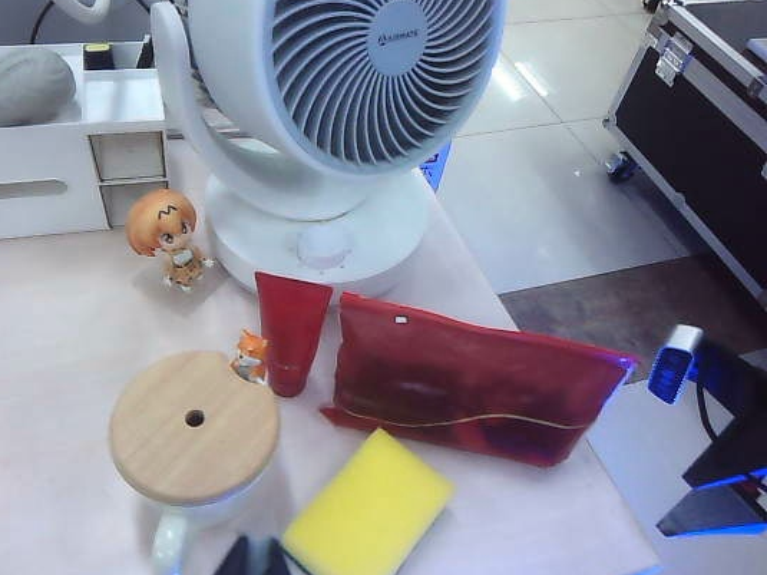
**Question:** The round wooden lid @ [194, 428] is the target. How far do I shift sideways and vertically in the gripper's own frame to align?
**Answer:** left: 0.071 metres, down: 0.194 metres

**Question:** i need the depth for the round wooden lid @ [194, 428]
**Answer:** 0.401 metres

